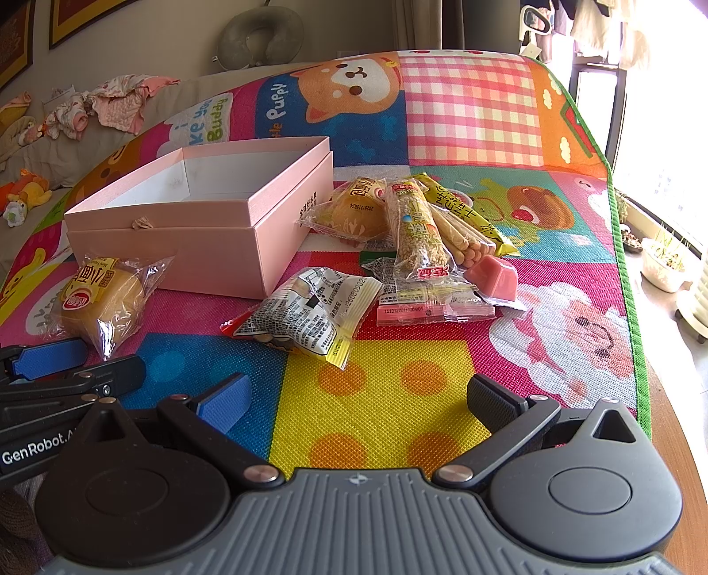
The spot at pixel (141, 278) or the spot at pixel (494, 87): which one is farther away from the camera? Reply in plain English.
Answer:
The spot at pixel (494, 87) is the farther one.
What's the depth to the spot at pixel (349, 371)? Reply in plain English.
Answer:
Close to 0.164 metres.
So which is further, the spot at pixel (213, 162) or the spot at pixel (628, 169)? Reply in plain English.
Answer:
The farther one is the spot at pixel (628, 169).
